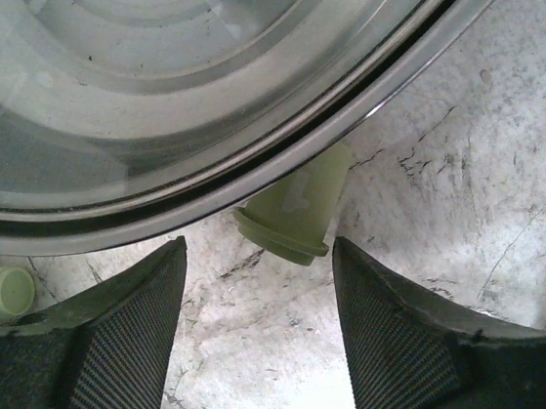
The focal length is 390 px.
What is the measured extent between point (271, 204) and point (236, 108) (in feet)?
0.158

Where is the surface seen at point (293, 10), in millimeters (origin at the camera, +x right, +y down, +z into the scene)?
(8, -73, 143)

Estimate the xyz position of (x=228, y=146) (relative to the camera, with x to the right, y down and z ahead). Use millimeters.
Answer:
(-9, -12, 80)

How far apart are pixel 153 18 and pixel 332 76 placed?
116 millimetres

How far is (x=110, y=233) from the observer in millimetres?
83

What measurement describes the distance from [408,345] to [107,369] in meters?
0.060

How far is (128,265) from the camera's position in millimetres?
184

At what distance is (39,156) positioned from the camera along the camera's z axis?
16.1 centimetres

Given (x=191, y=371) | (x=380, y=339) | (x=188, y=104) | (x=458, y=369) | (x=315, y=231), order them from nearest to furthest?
(x=458, y=369)
(x=380, y=339)
(x=315, y=231)
(x=188, y=104)
(x=191, y=371)

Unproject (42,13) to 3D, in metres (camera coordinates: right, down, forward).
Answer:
(-0.101, -0.084, 0.164)

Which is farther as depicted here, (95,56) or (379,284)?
(95,56)

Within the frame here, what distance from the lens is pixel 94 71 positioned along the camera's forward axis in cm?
16.3

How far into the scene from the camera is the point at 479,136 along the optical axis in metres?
0.134

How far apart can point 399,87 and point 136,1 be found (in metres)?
0.136

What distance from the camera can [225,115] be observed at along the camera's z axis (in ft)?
0.499

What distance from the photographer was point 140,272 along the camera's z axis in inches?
4.08

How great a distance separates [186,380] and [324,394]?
0.223ft

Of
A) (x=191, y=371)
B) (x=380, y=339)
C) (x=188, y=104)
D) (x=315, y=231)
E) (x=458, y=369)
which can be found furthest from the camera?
(x=191, y=371)

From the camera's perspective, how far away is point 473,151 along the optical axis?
13.6cm

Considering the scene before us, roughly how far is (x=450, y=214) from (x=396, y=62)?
3.72 inches

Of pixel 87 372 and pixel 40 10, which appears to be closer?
pixel 87 372

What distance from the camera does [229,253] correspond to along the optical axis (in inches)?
6.61
